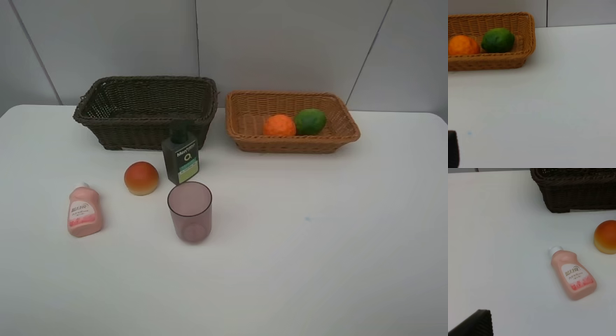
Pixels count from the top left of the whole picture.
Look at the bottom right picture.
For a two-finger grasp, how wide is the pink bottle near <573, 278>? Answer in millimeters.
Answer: I'd say 50 mm.
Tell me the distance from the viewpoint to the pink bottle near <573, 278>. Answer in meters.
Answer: The pink bottle near <573, 278> sits about 0.407 m away.
